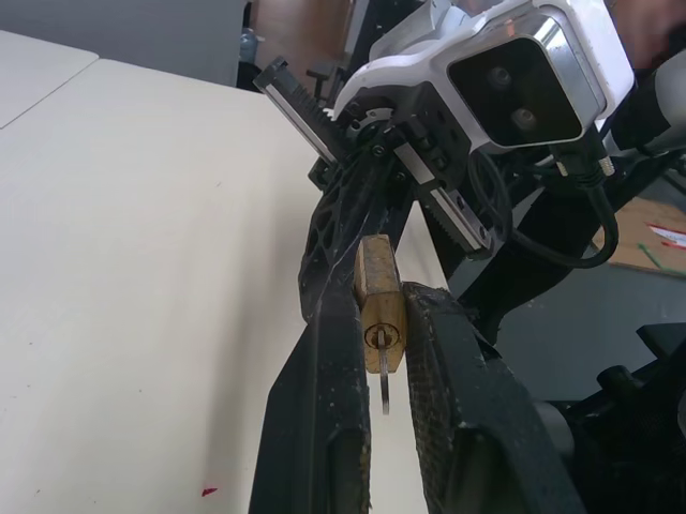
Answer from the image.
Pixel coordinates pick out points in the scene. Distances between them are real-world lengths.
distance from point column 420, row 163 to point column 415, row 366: 9.4 cm.
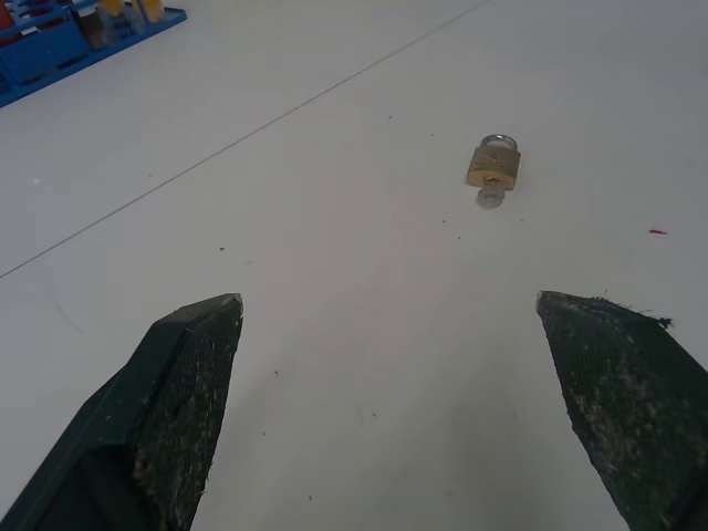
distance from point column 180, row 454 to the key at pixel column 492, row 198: 18.5 cm.
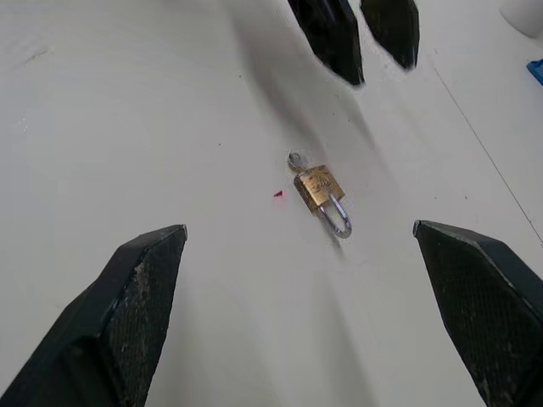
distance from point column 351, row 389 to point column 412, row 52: 18.3 cm.
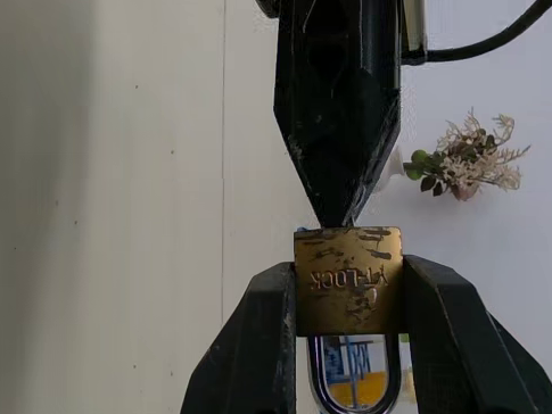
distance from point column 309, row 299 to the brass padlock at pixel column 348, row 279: 1.0 cm.
